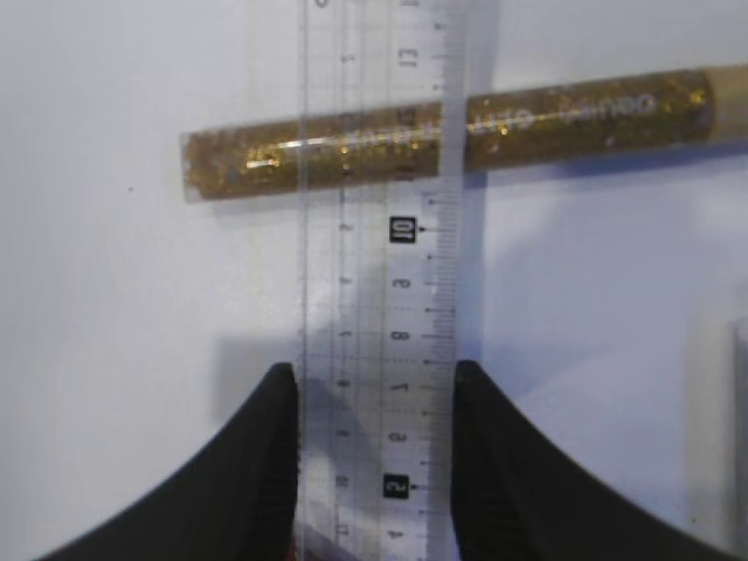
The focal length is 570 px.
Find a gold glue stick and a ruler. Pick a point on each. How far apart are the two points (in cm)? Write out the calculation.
Gold glue stick: pixel (681, 108), depth: about 10.0 cm
Ruler: pixel (380, 244), depth: about 11.1 cm
Difference across the image: about 5.7 cm
Depth difference = 11.1 - 10.0 = 1.1 cm
Distance = sqrt(difference across the image^2 + depth difference^2) = sqrt(5.7^2 + 1.1^2) = 5.8 cm
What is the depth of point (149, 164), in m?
0.126
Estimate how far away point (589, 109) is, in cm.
10.1
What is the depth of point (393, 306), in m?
0.111
